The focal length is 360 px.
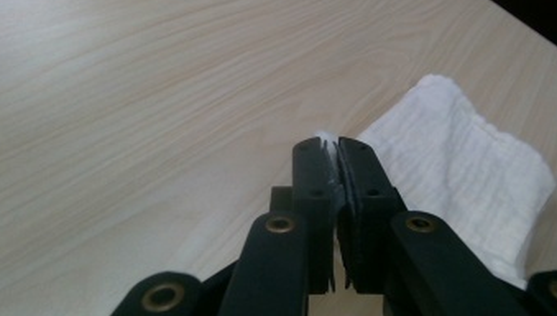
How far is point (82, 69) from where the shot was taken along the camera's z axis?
22.1 centimetres

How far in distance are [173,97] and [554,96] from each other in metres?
0.402

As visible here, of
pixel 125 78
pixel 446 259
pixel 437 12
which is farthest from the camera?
pixel 437 12

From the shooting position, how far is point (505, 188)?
0.841 feet

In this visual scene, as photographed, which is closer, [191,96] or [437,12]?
[191,96]

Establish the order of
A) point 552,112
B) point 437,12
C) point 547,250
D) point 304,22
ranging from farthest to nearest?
point 437,12 → point 552,112 → point 304,22 → point 547,250

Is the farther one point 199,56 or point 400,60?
point 400,60

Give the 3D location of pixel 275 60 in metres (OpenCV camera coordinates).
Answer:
(-0.002, -0.076, 0.275)

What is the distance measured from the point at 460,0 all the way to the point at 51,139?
1.561 feet

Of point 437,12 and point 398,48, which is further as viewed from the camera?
point 437,12

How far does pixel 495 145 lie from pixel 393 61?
4.45 inches

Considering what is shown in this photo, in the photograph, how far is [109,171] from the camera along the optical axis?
0.191 m

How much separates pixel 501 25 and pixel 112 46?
1.493 ft

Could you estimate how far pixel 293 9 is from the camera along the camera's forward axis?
12.60 inches

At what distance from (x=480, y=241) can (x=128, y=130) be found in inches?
8.45

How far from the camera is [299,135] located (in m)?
0.240

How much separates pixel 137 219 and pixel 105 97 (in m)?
0.080

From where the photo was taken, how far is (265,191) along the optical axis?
209 millimetres

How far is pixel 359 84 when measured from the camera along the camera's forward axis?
11.34 inches

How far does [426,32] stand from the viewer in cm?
36.9

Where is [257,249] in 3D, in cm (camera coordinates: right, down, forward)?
(-0.4, 1.6, 6.4)

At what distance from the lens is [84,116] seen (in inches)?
8.04

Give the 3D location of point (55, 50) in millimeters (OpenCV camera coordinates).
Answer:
(-137, -66, 223)
